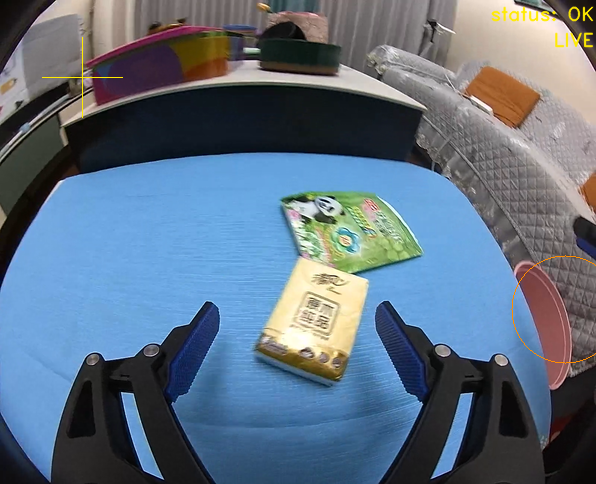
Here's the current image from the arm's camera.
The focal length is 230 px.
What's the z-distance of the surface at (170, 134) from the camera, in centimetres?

25.5 centimetres.

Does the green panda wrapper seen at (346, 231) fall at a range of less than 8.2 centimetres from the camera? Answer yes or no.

No.

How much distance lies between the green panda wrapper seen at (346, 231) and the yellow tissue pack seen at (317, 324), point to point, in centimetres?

9.8 centimetres.

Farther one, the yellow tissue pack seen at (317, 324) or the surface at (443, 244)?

The surface at (443, 244).

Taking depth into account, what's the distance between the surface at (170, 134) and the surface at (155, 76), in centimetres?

10.0 centimetres.

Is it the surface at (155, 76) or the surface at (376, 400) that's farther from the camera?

The surface at (155, 76).

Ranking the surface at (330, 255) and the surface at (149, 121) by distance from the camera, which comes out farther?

The surface at (149, 121).

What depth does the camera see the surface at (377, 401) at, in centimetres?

11.9 centimetres.

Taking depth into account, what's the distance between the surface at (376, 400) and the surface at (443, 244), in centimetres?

17.9 centimetres.

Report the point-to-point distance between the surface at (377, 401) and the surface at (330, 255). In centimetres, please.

11.6 centimetres.

